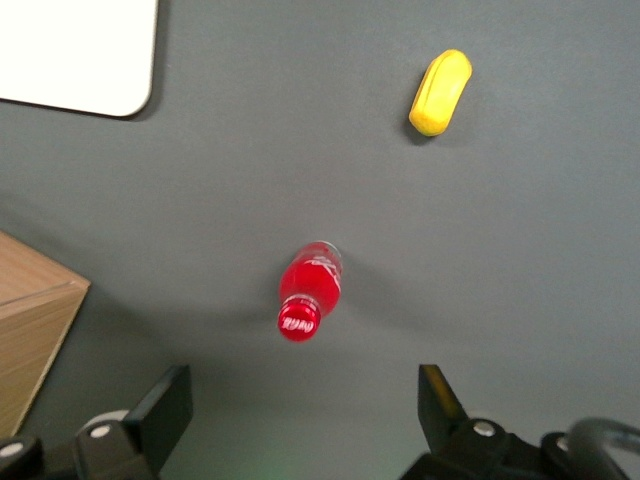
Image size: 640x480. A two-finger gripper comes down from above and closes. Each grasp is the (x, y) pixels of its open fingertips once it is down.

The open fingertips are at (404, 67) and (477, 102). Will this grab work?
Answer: Yes

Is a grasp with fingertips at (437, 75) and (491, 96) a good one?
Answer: No

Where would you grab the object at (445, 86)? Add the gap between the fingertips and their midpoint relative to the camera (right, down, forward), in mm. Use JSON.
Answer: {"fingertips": [[409, 84], [461, 107]], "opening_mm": 57, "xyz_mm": [111, -145, 386]}

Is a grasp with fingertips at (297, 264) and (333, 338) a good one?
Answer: Yes

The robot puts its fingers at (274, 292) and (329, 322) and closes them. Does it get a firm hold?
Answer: Yes

